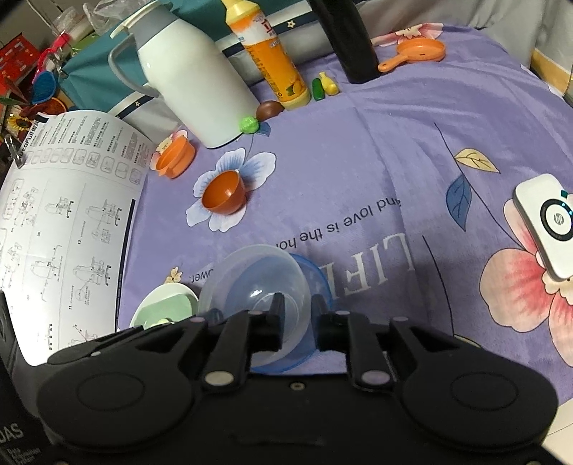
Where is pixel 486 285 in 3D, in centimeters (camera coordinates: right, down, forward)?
(16.2, 4.1, 18.2)

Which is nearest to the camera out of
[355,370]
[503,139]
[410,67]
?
[355,370]

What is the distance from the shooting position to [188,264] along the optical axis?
365 millimetres

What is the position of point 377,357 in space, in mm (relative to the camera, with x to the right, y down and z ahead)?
(22, 33, 65)

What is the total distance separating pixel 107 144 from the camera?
20.34 inches

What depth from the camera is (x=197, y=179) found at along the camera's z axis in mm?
469

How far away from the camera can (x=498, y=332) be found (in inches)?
6.27

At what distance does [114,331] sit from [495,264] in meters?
0.620

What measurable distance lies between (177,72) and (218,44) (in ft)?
0.551

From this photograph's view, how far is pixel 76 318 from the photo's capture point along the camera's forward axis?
14.91 inches

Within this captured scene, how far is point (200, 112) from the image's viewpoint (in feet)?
1.391

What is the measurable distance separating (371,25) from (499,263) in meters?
0.474

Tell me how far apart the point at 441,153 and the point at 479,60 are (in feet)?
0.837

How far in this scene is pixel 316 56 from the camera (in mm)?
463

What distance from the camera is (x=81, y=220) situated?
0.438m

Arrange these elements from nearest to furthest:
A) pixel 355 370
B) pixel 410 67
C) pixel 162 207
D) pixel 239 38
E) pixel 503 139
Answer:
pixel 355 370, pixel 503 139, pixel 239 38, pixel 410 67, pixel 162 207

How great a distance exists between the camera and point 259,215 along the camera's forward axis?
34.4cm

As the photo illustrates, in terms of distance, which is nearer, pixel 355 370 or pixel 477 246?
pixel 355 370

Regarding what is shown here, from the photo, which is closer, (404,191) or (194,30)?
(404,191)

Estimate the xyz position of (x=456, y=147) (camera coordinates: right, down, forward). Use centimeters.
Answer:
(18.3, -10.2, 25.3)

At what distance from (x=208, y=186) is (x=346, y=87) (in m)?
0.284

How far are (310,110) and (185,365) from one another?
0.426 m

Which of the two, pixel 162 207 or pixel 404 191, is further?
pixel 162 207
